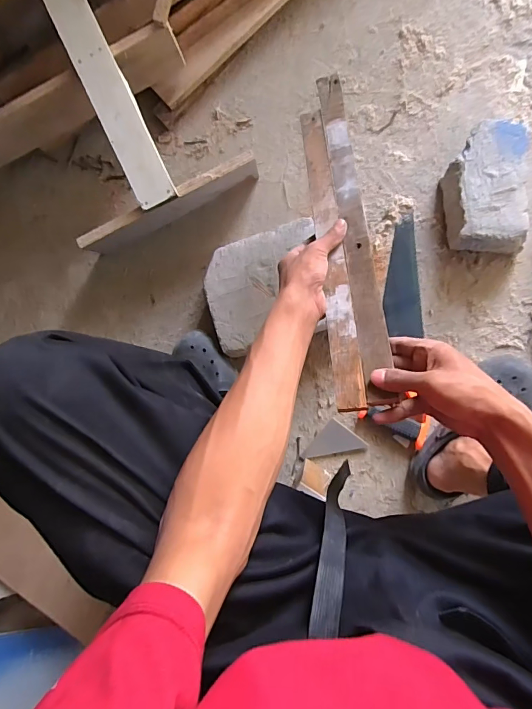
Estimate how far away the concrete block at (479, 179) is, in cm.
70.5
